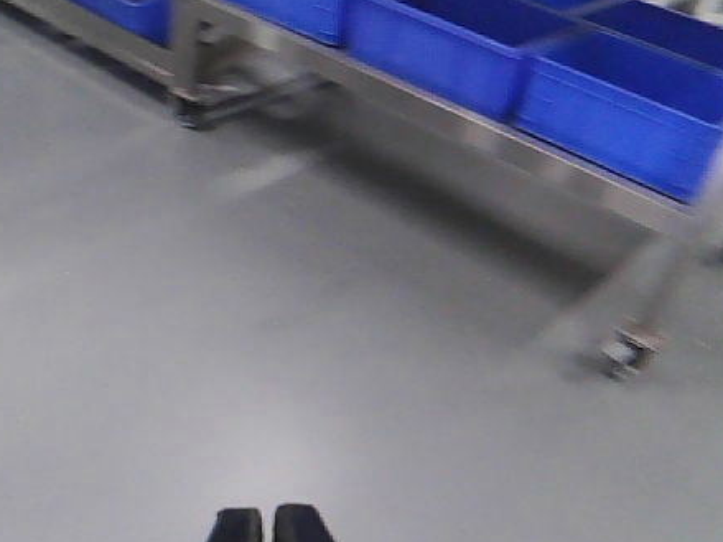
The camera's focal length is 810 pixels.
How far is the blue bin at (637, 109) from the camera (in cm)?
163.2
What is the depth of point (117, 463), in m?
1.451
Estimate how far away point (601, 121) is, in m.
1.689
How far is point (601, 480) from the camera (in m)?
1.579
